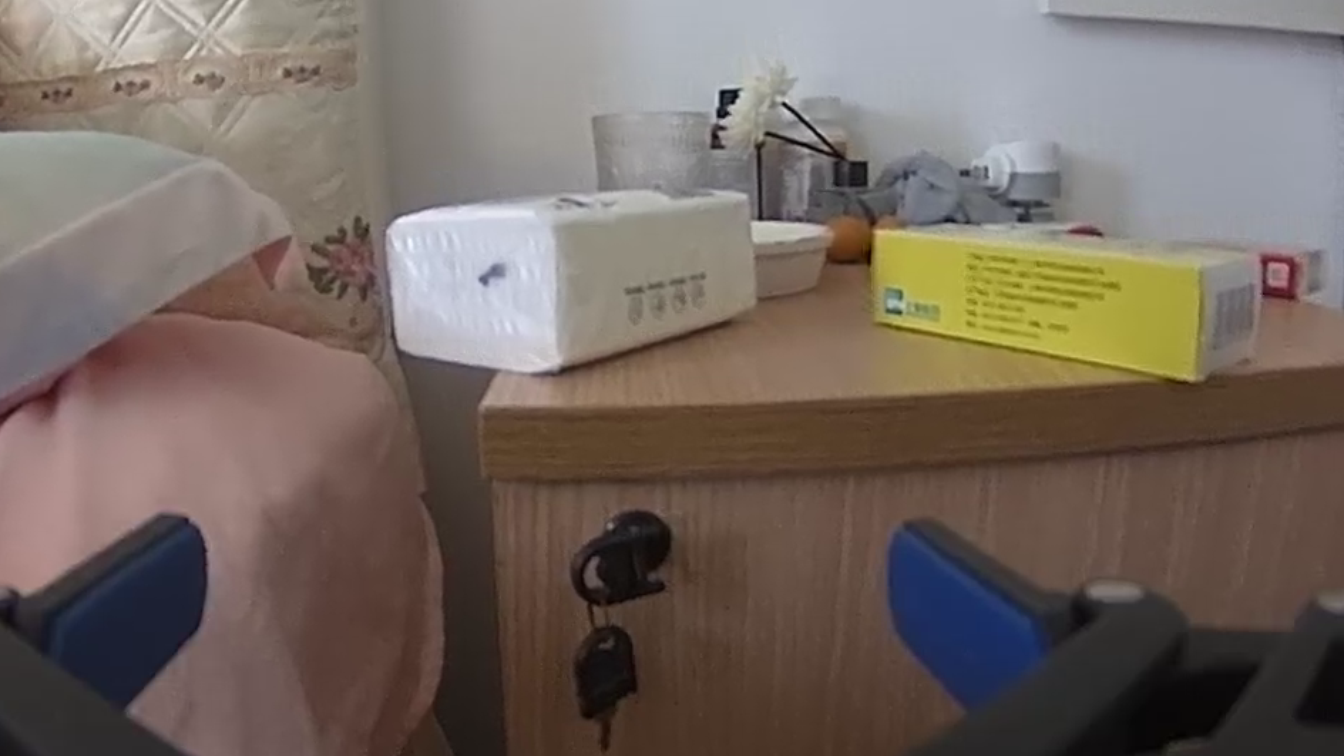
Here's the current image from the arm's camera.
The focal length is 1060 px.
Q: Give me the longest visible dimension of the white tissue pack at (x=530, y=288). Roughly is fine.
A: 15 cm
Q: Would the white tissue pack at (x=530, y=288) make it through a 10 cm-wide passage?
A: yes
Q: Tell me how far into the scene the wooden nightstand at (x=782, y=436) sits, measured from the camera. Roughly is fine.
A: 33 cm
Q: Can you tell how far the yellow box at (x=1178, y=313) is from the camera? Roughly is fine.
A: 31 cm
